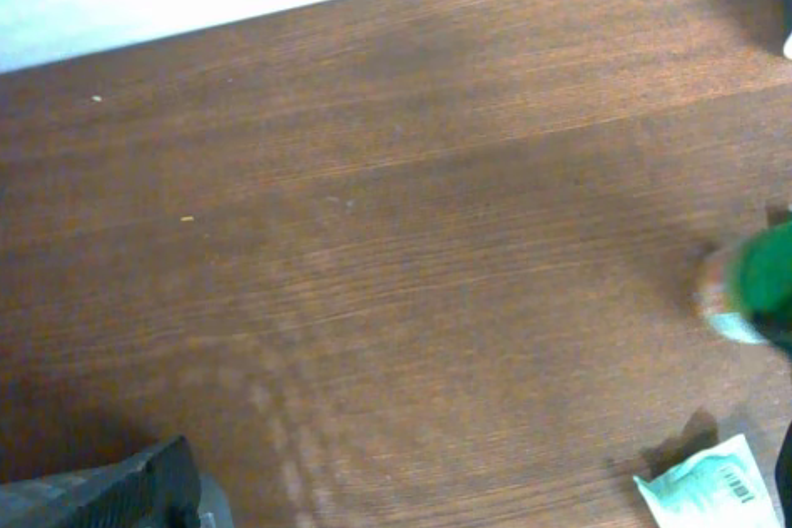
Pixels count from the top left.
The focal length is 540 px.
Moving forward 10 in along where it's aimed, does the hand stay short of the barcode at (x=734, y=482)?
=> No
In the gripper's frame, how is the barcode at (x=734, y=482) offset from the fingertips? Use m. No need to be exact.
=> Move 0.17 m right, 0.20 m down and 0.18 m forward.
